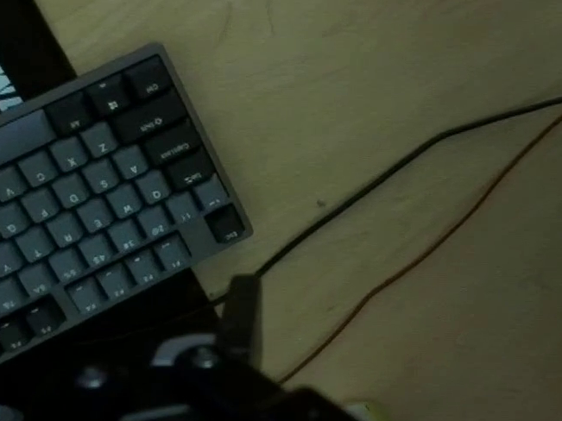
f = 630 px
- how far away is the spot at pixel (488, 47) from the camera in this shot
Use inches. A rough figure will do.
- The spot at pixel (488, 47) lies at roughly 17in from the camera.
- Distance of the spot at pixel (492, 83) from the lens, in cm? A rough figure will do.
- Relative to the camera, the spot at pixel (492, 83) sits at a depth of 45cm.
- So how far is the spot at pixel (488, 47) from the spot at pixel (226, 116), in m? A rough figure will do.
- distance from the spot at pixel (488, 47) to the spot at pixel (226, 116) is roughly 0.19m
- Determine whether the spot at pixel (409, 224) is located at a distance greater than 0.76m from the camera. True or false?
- false
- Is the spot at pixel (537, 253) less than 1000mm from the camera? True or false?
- true
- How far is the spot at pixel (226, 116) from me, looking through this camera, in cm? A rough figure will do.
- The estimated depth of the spot at pixel (226, 116) from the camera is 41cm.
